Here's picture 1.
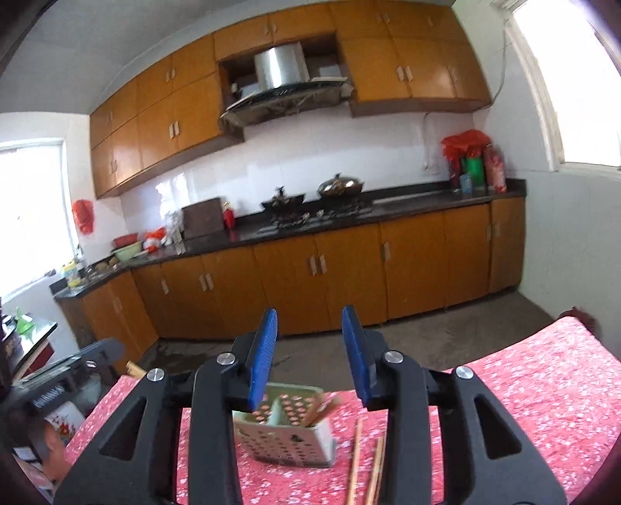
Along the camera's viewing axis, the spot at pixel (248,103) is 1.26 meters out.
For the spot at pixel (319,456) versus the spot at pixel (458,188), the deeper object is the spot at pixel (458,188).
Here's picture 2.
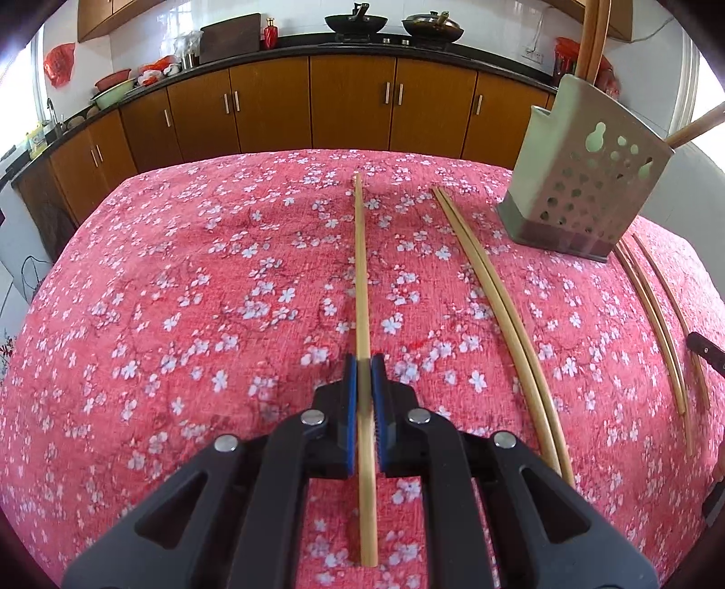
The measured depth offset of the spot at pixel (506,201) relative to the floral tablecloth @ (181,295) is 0.06 meters.
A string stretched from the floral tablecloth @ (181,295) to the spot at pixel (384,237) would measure 0.14 meters.
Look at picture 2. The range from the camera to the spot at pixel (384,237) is 0.18 meters.
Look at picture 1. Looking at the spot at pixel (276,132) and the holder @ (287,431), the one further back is the spot at pixel (276,132).
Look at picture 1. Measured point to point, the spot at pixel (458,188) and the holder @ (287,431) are 1.92 meters apart.
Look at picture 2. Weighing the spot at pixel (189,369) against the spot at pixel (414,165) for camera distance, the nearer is the spot at pixel (189,369).
